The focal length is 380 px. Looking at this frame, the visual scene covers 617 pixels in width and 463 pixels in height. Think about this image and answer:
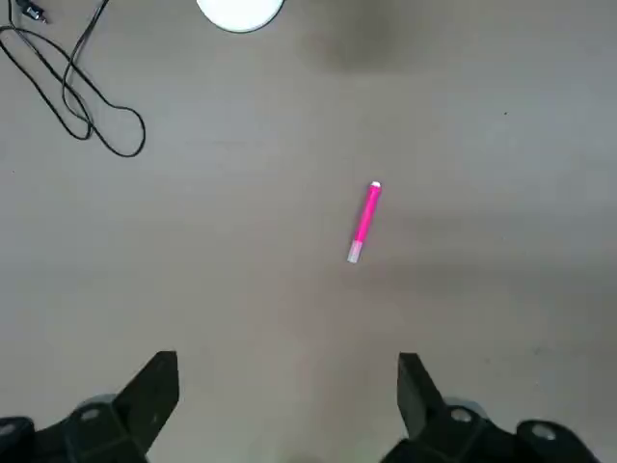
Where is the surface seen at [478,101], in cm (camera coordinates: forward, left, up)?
(56.5, -25.6, 20.5)

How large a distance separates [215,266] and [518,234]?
49.5cm

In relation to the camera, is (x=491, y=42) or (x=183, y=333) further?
(x=183, y=333)

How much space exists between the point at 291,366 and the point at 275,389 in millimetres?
54

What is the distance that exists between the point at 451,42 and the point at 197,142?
1.360 feet

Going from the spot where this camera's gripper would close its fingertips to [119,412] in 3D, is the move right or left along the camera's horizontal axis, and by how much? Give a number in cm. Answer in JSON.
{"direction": "left", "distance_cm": 4.6}

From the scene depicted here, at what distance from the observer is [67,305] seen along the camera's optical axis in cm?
64.3

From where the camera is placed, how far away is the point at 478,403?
0.649 meters

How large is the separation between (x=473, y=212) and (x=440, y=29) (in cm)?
28.0

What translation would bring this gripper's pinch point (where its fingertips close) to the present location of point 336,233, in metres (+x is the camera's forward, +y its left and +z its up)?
(0.449, -0.051, 0.055)

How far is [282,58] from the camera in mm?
564

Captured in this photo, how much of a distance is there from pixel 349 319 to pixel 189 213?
0.317m

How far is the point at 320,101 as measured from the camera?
0.572 m

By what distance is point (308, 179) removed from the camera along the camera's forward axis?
0.593 metres

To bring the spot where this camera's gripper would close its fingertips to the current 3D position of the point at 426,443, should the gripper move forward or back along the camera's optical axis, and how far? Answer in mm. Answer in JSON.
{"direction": "back", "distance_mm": 74}

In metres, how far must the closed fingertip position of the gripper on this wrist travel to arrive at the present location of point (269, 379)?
0.540

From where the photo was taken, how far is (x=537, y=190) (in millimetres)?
584

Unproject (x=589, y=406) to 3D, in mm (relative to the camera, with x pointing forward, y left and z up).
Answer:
(643, -484, -294)

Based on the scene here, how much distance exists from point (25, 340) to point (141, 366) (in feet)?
0.691

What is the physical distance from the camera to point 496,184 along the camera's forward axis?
1.917 ft

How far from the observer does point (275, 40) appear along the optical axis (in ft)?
1.837

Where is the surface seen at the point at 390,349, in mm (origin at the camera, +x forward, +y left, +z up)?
(636, -137, -192)

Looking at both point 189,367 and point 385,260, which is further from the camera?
point 189,367

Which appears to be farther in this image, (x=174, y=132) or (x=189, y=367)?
(x=189, y=367)

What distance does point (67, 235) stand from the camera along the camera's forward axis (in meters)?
0.622
